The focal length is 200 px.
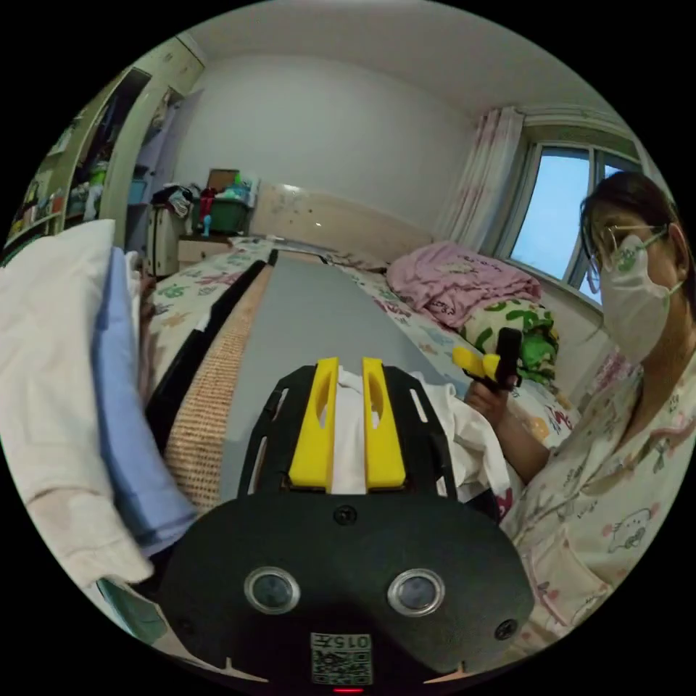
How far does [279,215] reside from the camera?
7.603ft

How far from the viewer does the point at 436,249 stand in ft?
5.81

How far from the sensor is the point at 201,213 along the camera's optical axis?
1.50 m

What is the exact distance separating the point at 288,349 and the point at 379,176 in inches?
123.68

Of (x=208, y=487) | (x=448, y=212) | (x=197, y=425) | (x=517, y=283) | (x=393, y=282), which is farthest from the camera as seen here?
(x=448, y=212)

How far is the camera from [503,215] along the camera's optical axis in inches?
70.23

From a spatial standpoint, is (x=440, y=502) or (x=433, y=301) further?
(x=433, y=301)

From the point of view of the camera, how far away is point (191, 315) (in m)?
0.50

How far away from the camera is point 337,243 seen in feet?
9.08

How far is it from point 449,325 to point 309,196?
251.8 cm

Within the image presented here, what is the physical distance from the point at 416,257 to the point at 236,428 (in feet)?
6.48

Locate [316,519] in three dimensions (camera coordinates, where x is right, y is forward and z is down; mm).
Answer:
(-9, 44, 44)

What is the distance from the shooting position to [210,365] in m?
0.39

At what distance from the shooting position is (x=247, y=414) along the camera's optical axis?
0.33 meters

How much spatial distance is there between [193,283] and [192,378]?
0.64 meters

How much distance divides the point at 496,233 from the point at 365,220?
187.2 centimetres

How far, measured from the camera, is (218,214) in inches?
63.38

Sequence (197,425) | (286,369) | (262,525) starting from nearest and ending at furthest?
(262,525), (197,425), (286,369)

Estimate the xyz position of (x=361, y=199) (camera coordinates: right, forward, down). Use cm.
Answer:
(15.9, 244.7, -226.9)

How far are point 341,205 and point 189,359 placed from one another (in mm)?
2970

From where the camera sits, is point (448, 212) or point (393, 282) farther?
point (448, 212)

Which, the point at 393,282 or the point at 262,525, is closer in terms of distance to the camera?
the point at 262,525

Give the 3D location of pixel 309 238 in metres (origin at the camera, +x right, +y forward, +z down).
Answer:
(-0.587, 2.632, -1.693)
